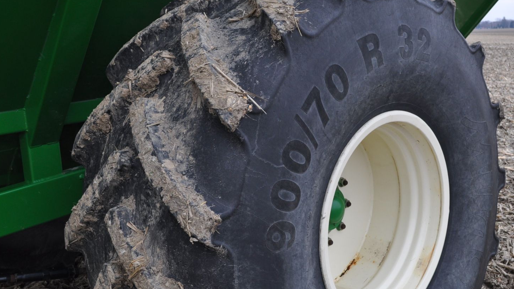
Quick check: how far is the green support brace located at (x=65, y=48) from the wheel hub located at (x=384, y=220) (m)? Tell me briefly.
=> Around 1.51 metres.
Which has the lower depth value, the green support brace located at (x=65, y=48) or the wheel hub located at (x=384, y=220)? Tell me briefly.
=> The green support brace sits closer.
